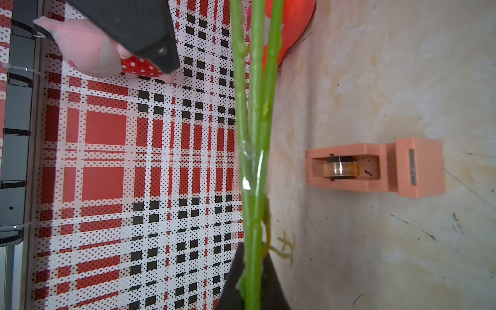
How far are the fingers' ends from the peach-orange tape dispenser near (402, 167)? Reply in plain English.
The distance from the fingertips to the peach-orange tape dispenser near (402, 167) is 132mm.
